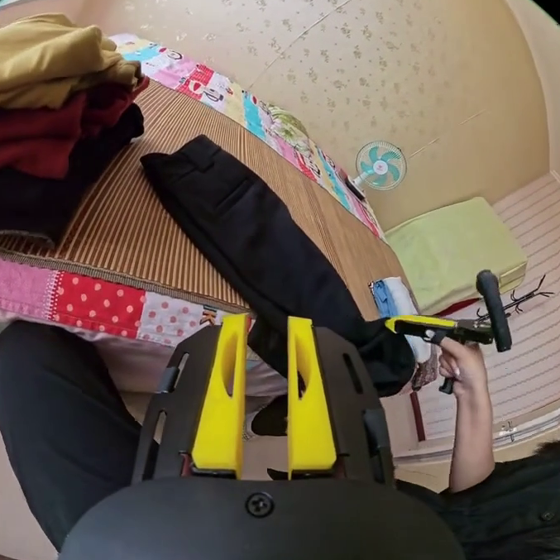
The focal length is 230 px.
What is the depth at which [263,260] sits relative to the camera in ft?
1.32

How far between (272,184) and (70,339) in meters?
0.62

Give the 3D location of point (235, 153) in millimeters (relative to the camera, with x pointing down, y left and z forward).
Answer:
(-368, 123, 624)

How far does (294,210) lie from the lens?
0.69 metres

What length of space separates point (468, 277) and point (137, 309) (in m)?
2.29

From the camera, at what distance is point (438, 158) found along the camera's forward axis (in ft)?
4.99

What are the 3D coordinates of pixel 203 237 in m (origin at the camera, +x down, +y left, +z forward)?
(-0.070, 0.121, 0.360)

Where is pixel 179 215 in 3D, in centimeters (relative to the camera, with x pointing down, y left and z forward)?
(-10.9, 16.1, 35.6)

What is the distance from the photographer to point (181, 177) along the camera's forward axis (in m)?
0.37

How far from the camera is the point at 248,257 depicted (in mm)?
386

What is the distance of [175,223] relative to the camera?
35.6 cm

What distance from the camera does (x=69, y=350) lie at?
0.20 metres

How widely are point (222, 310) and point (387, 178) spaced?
1547 millimetres

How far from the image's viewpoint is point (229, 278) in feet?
1.19

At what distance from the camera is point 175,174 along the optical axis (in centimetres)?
36.6
